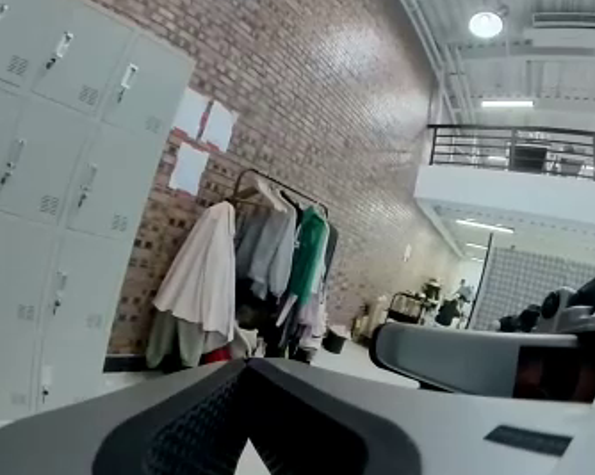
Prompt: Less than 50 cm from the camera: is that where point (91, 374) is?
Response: no

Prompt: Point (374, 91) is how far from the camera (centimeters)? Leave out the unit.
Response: 319.5

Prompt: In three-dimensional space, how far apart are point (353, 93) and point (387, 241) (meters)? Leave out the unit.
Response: 2.442

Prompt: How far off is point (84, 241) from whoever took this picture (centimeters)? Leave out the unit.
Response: 83.2

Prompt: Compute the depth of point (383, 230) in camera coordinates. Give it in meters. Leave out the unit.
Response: 4.177

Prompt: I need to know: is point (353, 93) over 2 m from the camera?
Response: yes

